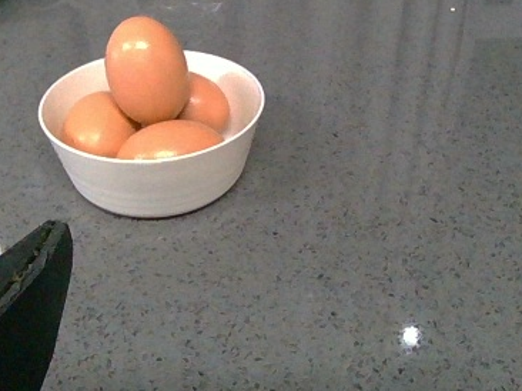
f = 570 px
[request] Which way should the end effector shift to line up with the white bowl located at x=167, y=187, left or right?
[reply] left
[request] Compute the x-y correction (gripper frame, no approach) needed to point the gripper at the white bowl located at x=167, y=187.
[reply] 4.6 cm left; 9.8 cm down
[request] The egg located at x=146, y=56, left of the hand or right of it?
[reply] left
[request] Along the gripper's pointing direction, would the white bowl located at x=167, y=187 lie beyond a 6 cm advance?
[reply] yes
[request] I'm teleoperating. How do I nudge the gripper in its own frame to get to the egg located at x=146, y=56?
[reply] 5.9 cm left; 5.0 cm down; 18.7 cm forward
